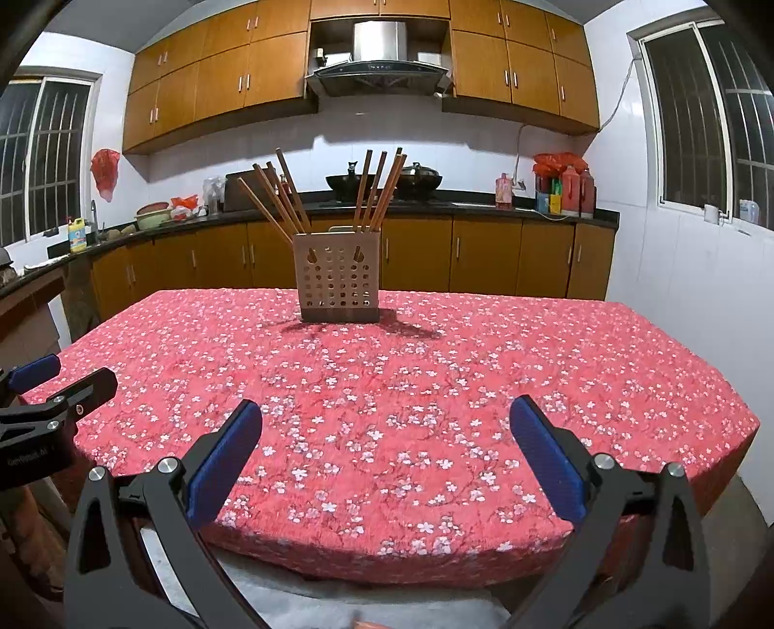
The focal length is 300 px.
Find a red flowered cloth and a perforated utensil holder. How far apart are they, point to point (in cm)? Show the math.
Red flowered cloth: at (388, 468), depth ≈ 21.3 cm
Perforated utensil holder: at (337, 265), depth ≈ 43.3 cm
Gap across the image ≈ 20.7 cm
Depth gap = 43.3 - 21.3 = 22.0 cm
Total distance = √(gap across the image² + depth gap²) = √(20.7² + 22.0²) = 30.2 cm
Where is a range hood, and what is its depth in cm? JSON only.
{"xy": [380, 66], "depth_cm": 126.5}
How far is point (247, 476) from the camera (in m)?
0.193
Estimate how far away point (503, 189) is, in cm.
184.9
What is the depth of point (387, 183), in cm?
37.0
